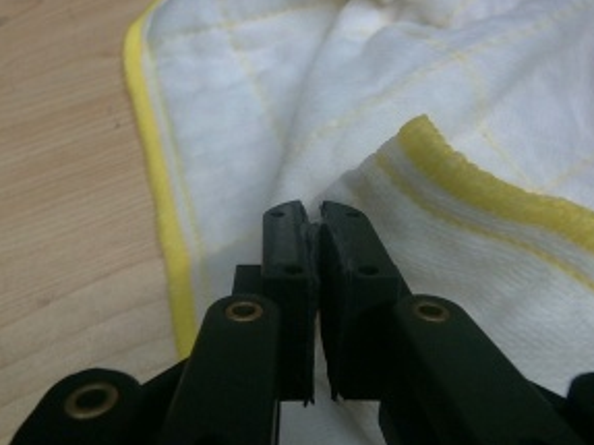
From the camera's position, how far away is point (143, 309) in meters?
0.132

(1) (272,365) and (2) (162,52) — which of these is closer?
(1) (272,365)

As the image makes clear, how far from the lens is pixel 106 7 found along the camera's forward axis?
0.197 meters

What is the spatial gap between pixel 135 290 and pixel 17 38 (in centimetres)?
13.6

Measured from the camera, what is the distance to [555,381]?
3.83 inches

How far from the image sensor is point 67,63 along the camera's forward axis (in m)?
0.181

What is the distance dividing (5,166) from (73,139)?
0.026 m

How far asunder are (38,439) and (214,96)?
0.143m

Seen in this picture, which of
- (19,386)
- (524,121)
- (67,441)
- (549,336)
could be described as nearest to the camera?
(67,441)

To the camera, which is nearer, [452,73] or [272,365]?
[272,365]

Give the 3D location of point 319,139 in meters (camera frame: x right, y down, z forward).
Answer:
(0.006, -0.024, 0.132)

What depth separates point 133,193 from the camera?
0.151 metres

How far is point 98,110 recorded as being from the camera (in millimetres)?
169

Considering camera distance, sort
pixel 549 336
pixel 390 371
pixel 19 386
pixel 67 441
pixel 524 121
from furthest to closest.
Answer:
pixel 524 121
pixel 19 386
pixel 549 336
pixel 390 371
pixel 67 441

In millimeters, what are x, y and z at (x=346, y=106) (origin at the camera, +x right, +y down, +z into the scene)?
(15, -36, 141)

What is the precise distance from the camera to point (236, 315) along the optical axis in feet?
0.241

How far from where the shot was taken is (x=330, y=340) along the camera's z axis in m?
0.085

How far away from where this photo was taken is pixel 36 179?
0.154 meters

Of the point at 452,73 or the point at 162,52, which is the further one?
the point at 162,52

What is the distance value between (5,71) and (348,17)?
5.62 inches

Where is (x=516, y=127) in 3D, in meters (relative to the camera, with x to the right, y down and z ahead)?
(0.070, -0.030, 0.148)

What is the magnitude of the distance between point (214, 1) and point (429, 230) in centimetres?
13.6
